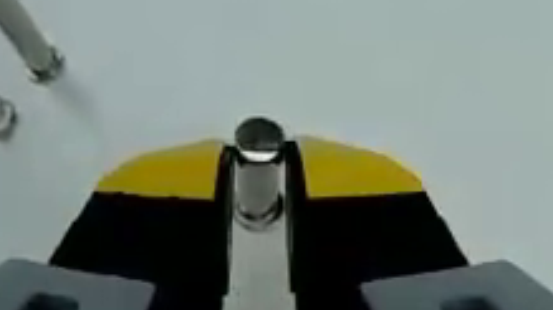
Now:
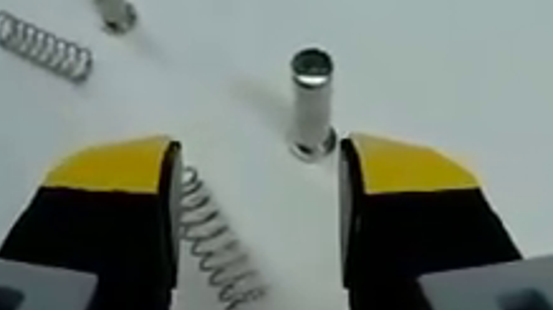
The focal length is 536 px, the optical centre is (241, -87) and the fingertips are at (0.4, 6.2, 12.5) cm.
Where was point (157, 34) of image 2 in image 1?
[89, 78]
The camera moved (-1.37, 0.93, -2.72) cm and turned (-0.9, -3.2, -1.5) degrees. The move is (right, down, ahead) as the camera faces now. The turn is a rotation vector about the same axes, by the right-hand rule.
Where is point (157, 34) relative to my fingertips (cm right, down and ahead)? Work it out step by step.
In image 1: (89, 78)
Lens distortion: too large to triangulate
Depth ≈ 22.1 cm
Right of the camera ≈ -3.6 cm
Down from the camera ≈ 5.1 cm
Offset = (right, down, depth) − fingertips = (-3.6, 5.1, 22.1) − (0.4, 6.2, 12.5) = (-4.0, -1.1, 9.6) cm
Is that point where the fingertips would close? no
